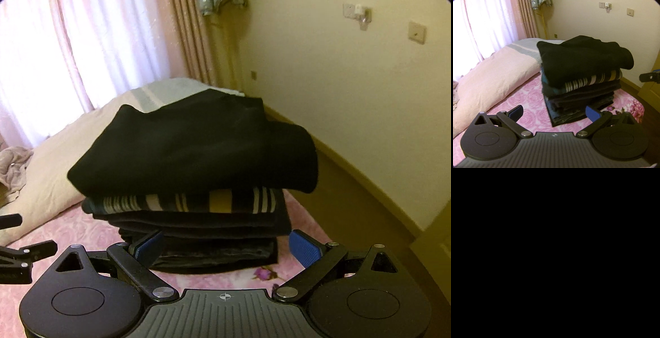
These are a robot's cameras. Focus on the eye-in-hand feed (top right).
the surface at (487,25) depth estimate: 1058 millimeters
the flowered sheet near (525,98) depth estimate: 627 millimeters
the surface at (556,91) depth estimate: 276 millimeters
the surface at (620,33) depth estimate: 1040 millimeters
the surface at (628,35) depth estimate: 941 millimeters
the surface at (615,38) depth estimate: 1139 millimeters
